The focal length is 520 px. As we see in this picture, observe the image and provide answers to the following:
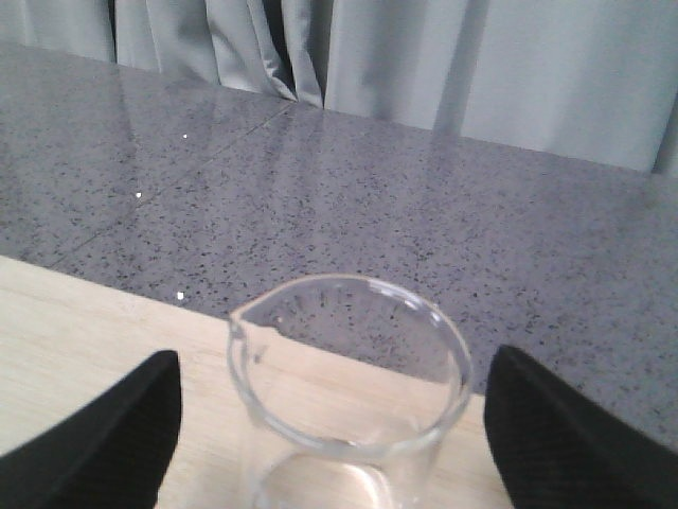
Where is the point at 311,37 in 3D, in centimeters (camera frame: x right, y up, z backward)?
(-2.8, 18.4, -46.8)

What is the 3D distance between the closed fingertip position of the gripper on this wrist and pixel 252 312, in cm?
5.0

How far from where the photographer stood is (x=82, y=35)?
0.541 m

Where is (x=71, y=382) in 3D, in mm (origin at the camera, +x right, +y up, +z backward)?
(-86, -44, -166)

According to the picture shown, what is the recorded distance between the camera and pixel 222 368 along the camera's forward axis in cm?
17.6

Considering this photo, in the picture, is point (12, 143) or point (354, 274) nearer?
point (354, 274)

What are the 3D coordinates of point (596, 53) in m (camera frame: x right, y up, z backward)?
(0.199, 0.148, -0.409)

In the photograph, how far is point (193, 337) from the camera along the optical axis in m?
0.187

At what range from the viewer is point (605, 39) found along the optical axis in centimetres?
40.3

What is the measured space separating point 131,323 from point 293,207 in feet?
0.483

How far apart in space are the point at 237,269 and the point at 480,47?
328 mm

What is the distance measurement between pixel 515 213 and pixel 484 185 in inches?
1.69

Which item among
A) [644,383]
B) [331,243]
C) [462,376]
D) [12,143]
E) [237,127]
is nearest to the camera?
[462,376]

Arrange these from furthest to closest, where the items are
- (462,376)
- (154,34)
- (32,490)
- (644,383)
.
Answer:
(154,34)
(644,383)
(462,376)
(32,490)

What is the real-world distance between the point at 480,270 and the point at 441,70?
10.05 inches

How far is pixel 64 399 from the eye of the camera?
0.160 metres

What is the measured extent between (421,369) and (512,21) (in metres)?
0.352

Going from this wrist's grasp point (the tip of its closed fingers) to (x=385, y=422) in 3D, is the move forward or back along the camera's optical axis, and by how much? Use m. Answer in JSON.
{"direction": "forward", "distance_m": 0.046}

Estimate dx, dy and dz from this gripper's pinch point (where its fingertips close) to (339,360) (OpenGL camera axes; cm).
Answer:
(-0.2, -1.0, -6.8)

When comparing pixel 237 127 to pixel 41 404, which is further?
pixel 237 127

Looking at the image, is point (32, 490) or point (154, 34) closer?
point (32, 490)

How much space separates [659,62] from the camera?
40.1 centimetres

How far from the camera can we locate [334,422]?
0.162m

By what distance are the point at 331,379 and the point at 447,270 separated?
0.397ft

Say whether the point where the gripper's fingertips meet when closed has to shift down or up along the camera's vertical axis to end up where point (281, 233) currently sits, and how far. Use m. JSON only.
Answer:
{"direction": "up", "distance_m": 0.037}

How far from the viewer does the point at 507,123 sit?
47.3cm

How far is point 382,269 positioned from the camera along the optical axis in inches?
10.70
